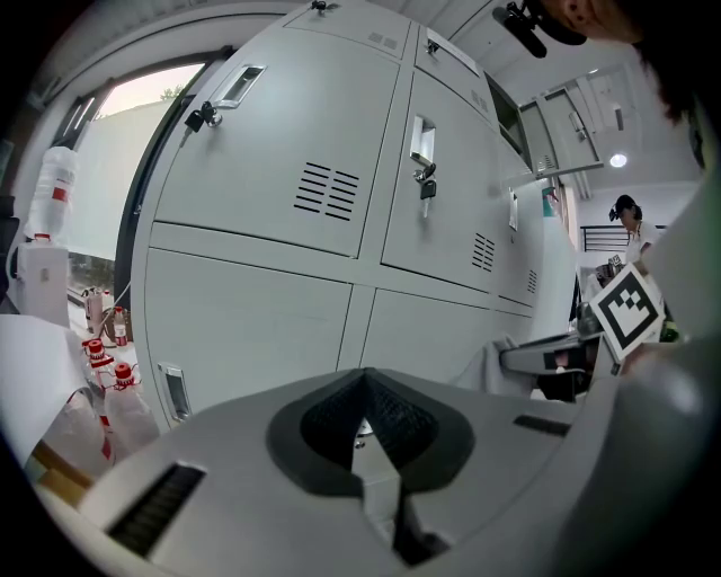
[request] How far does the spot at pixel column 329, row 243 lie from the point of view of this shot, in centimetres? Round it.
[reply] 19 cm
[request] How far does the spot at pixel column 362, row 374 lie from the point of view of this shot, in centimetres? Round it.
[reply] 10 cm
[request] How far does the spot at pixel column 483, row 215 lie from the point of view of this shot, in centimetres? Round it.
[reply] 27 cm
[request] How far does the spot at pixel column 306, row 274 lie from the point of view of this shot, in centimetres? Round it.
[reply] 18 cm
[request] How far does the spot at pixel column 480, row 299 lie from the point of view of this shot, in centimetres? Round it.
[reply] 29 cm
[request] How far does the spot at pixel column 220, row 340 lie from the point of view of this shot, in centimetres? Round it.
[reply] 16 cm
